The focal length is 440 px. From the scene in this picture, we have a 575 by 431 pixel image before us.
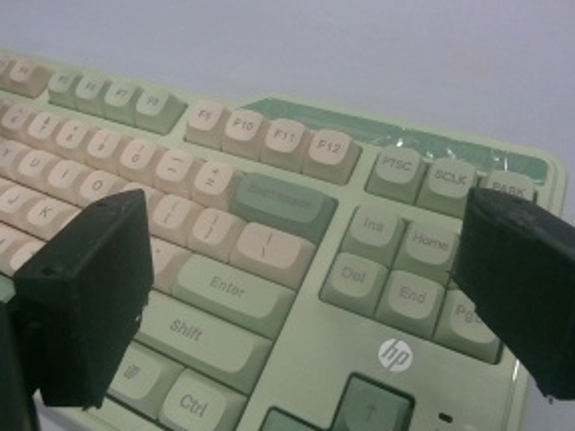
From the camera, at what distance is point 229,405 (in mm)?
128

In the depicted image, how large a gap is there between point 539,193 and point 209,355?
0.417 ft

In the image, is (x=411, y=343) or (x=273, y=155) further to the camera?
(x=273, y=155)

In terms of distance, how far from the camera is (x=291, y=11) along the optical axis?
295 mm

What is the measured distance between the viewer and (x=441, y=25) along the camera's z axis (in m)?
0.268

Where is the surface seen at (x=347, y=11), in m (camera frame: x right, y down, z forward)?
(0.039, -0.134, 0.287)

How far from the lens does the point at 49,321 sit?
0.067m

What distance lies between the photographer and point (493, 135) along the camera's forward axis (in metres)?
0.214

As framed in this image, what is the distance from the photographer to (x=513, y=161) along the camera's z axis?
0.164m

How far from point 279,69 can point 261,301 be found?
6.49 inches

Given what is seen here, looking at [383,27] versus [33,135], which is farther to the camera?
[383,27]

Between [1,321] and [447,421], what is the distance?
11.5cm

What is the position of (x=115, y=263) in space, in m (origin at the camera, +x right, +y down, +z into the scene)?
(-0.032, 0.009, 0.080)

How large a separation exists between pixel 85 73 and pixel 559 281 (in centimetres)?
21.8

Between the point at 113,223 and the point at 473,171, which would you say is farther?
the point at 473,171

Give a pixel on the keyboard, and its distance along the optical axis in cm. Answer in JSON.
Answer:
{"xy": [271, 107], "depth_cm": 19.4}

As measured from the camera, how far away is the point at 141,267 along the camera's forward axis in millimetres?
92

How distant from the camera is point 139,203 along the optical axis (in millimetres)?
91
